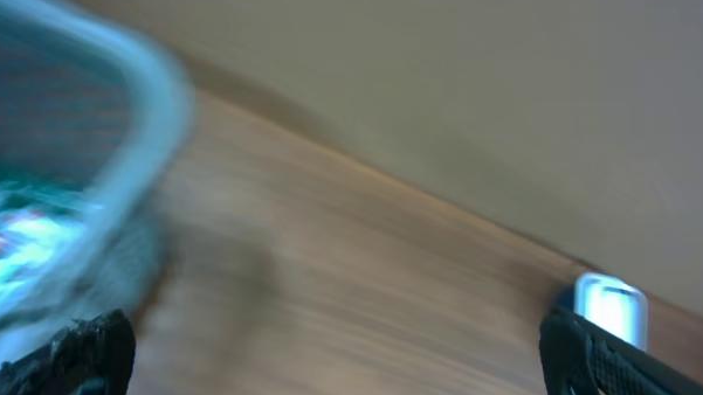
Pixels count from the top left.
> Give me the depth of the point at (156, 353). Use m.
0.407 m
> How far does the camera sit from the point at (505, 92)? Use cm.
41.9 cm
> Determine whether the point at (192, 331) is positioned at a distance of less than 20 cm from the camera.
no
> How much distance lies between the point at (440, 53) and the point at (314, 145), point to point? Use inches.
9.8 in
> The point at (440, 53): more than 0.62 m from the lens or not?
no
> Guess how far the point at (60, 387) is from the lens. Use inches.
2.5 in
